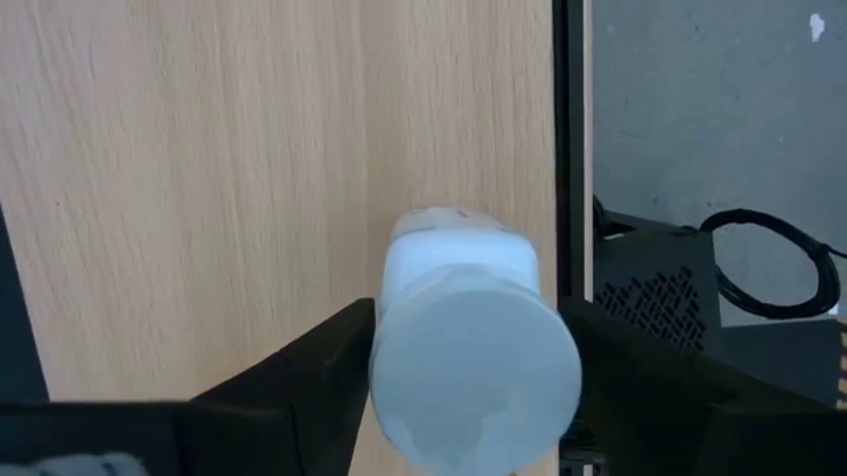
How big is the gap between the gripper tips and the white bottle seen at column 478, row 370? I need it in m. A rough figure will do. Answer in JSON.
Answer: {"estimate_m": 0.03}
